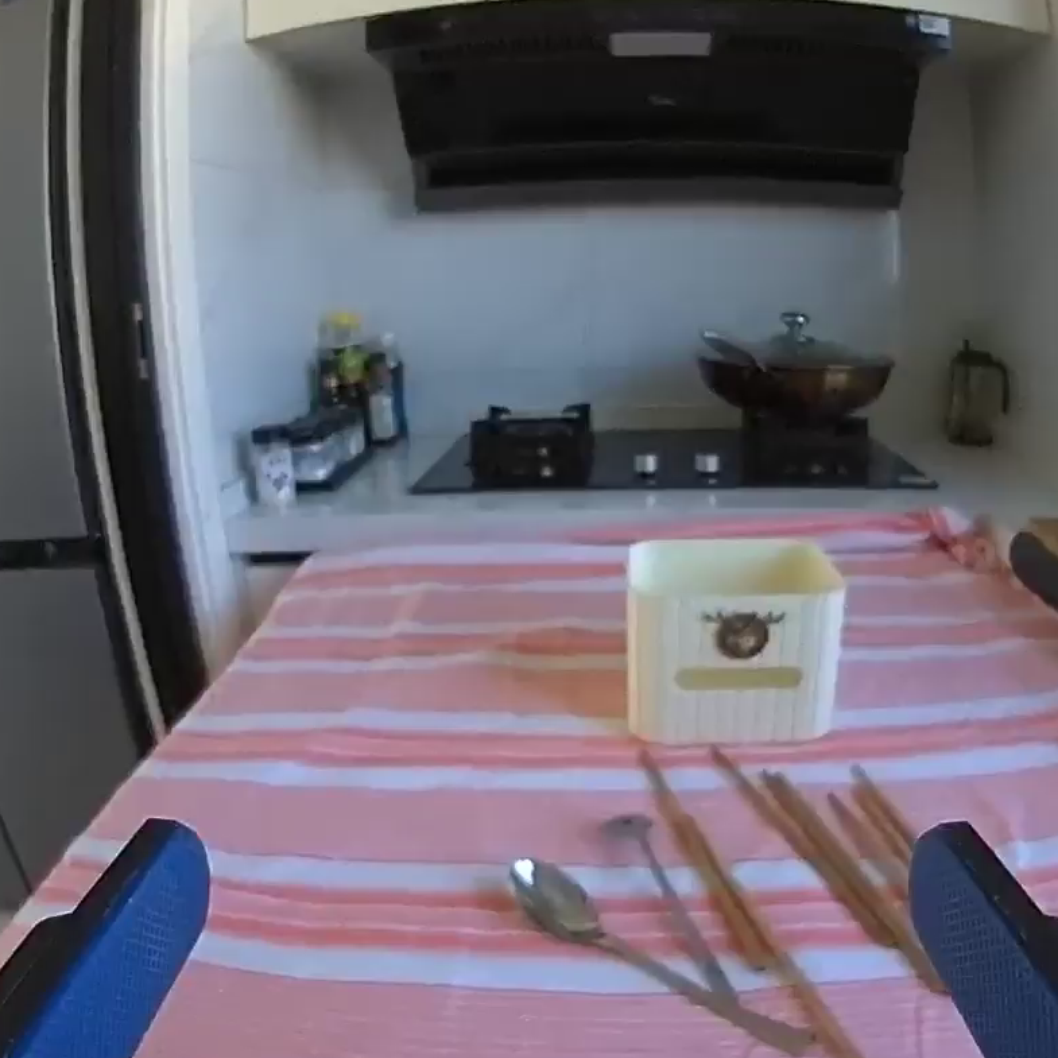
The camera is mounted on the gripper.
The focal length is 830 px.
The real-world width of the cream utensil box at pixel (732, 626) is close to 157mm.
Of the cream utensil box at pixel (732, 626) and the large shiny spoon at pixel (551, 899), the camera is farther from the cream utensil box.
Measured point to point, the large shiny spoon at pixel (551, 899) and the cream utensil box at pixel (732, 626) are 235mm apart.
